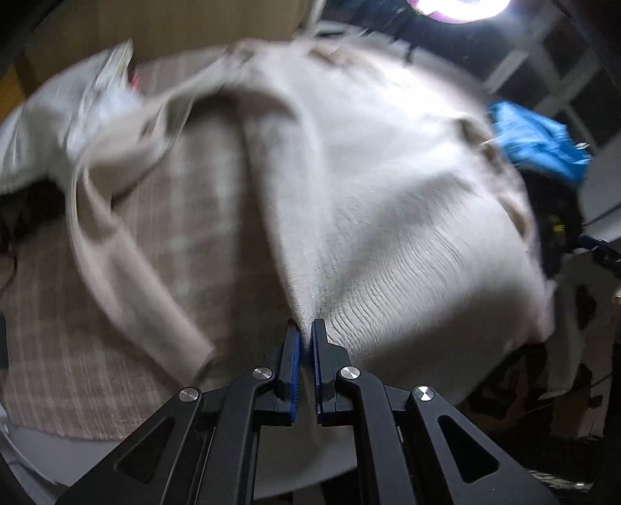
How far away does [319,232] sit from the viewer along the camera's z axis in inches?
7.24

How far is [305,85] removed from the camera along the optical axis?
244 mm

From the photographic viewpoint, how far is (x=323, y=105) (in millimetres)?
237

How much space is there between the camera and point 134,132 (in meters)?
0.175

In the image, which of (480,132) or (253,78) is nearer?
(253,78)

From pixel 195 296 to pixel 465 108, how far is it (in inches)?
23.17

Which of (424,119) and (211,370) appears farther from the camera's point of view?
(424,119)

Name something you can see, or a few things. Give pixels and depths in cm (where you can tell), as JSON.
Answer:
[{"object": "blue garment", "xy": [540, 140]}, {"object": "checked beige cloth", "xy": [77, 331]}, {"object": "cream knitted sweater", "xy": [388, 194], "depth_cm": 21.0}]

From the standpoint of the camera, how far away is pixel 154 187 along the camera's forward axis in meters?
0.178

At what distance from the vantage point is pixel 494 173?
1.005ft

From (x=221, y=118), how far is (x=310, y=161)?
115mm

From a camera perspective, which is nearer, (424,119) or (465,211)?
(465,211)

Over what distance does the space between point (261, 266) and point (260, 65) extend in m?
0.283

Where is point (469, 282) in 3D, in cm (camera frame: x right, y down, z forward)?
(13.4, 1.9, 16.6)

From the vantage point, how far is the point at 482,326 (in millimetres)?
165

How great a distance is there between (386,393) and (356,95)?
32.7cm

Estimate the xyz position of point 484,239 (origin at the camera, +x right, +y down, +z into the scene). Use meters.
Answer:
(0.165, -0.020, 0.181)

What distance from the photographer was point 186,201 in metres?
0.180
